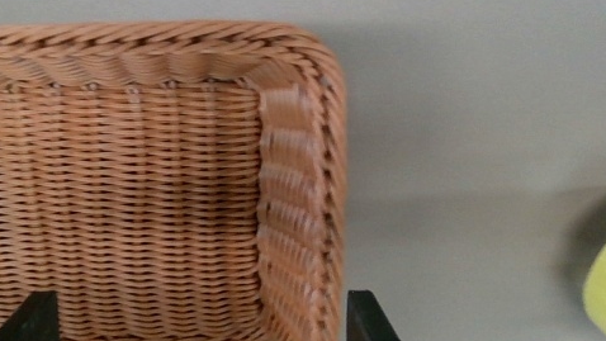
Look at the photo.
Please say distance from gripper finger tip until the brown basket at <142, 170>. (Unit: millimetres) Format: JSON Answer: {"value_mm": 133}
